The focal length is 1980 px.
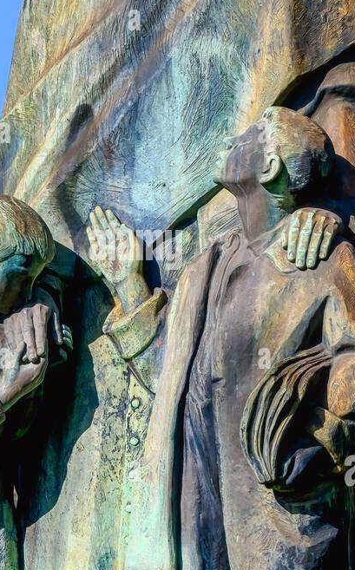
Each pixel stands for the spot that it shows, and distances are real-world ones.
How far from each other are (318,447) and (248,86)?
1.46m

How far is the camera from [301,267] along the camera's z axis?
595 centimetres

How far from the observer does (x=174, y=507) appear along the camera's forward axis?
612cm

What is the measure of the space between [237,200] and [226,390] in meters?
0.63

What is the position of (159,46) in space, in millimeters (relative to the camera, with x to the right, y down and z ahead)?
(-62, -813, 6763)

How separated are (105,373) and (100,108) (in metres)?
0.92

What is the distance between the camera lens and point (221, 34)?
265 inches

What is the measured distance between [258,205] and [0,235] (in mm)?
811

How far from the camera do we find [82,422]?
258 inches

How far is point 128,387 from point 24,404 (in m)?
0.38

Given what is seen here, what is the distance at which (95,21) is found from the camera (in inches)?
271

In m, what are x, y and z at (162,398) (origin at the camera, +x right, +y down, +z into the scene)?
(-0.05, 0.36, 6.21)

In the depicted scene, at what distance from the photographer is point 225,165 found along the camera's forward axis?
620 centimetres

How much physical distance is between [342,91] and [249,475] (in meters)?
1.40

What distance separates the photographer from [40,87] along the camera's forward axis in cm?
691

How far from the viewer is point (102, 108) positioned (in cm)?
677

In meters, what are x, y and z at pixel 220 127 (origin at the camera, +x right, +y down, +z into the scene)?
(0.14, -0.53, 6.68)

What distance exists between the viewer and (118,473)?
6.43 m
